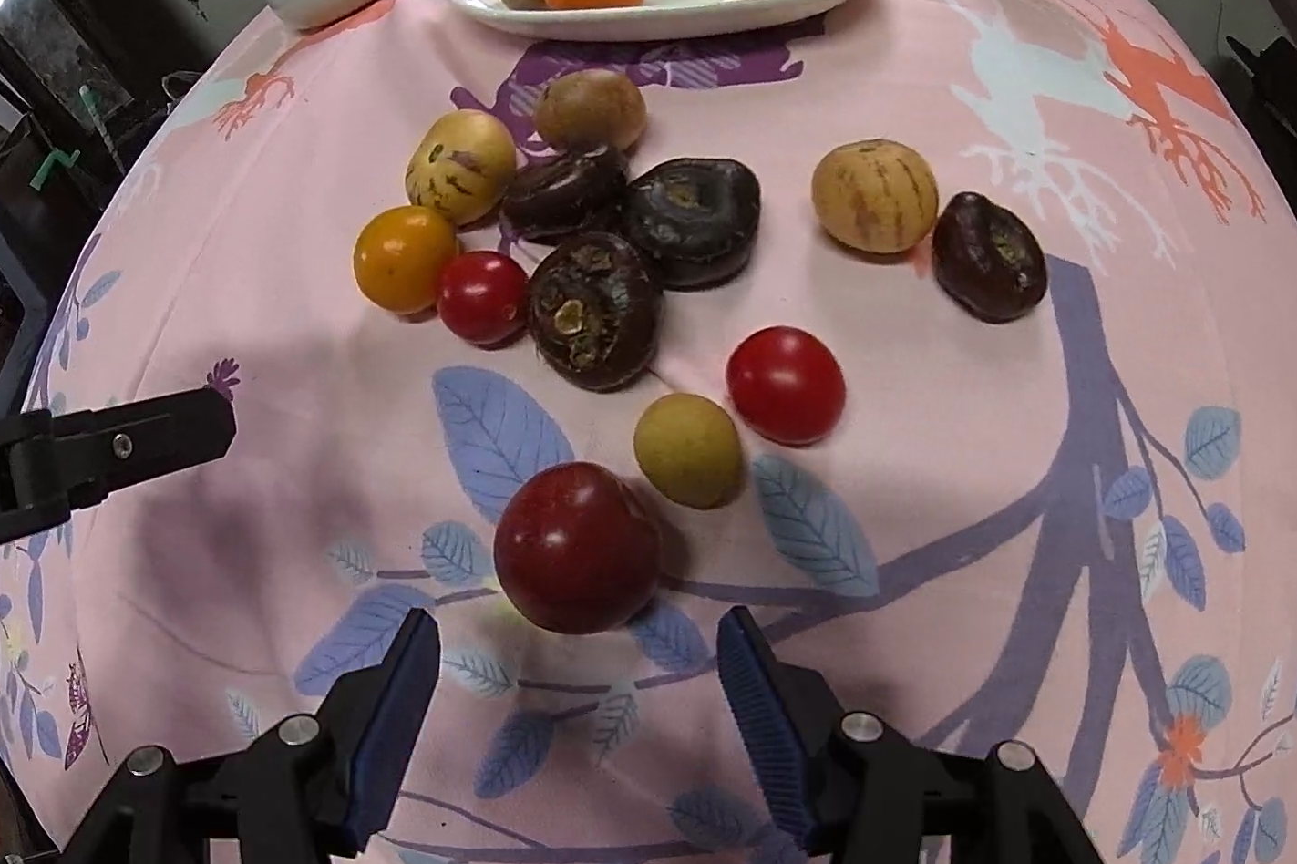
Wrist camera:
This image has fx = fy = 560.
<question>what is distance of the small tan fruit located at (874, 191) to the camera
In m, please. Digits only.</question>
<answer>0.130</answer>
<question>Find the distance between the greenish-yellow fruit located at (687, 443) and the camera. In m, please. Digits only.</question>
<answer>0.134</answer>
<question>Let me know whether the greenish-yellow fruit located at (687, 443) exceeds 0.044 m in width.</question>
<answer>nope</answer>
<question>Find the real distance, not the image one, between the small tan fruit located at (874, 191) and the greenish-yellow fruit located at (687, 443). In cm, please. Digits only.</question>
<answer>9.4</answer>
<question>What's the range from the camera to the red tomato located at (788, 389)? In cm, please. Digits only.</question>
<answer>13.3</answer>
